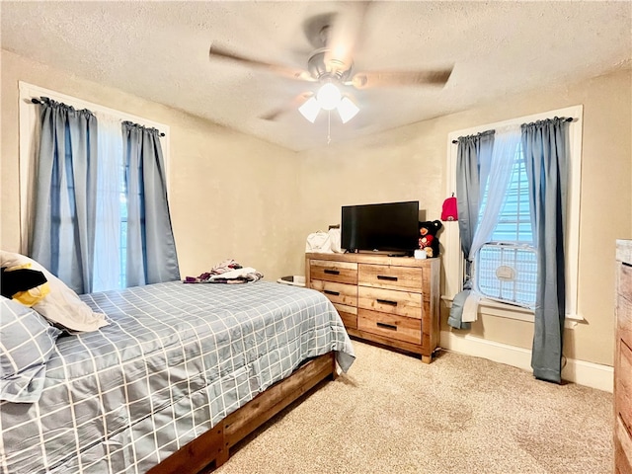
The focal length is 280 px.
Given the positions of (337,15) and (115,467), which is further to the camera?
(337,15)

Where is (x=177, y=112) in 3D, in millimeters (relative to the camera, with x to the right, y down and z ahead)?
(-1465, -1319, 2918)

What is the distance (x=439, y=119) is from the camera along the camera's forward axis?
118 inches

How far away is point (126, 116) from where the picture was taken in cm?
255

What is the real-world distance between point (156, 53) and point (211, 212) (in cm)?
163

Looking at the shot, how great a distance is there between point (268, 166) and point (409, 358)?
2.96m

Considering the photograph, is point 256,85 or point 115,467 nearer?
point 115,467

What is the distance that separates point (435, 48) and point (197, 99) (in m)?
2.12

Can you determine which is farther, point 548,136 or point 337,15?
point 548,136

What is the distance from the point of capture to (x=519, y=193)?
256 centimetres

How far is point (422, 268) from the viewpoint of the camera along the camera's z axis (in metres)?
2.66

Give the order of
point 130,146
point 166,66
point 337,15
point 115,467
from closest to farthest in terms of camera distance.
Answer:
point 115,467
point 337,15
point 166,66
point 130,146

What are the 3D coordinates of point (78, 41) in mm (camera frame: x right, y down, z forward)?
(-1601, -1315, 1863)

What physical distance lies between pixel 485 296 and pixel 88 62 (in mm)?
3967

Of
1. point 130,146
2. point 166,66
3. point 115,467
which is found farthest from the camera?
point 130,146

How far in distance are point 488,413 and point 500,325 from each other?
1034mm

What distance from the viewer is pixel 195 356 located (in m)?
1.38

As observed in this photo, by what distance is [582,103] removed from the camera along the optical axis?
2.28m

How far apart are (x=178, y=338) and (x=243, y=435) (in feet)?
2.41

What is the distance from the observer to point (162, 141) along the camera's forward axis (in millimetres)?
2811

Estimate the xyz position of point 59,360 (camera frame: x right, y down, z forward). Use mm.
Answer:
(-958, 463, 1033)

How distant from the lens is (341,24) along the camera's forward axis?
163cm

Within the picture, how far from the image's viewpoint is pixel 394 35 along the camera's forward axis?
5.72 feet
